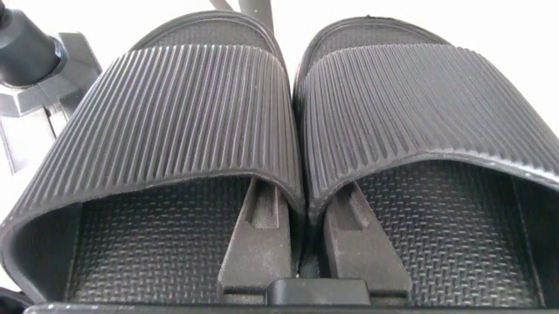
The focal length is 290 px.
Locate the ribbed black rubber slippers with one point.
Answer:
(201, 113)

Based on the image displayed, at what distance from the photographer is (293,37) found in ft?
1.50

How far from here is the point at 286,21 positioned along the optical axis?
455mm
